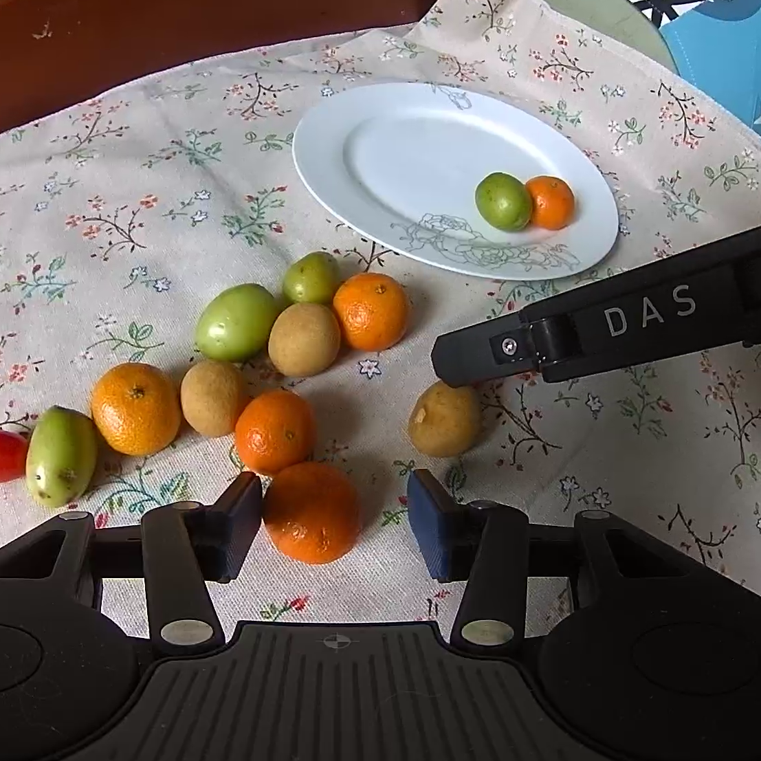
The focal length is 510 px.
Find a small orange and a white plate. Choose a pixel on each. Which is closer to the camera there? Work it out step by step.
Small orange: at (370, 302), depth ~ 20.3 cm
White plate: at (396, 159), depth ~ 29.9 cm
Compare the depths: 20.3 < 29.9
Closer to the camera: small orange
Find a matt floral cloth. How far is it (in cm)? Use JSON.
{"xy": [71, 245], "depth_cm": 24.0}
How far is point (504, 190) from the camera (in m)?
0.249
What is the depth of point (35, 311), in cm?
21.5
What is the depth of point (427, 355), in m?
0.218
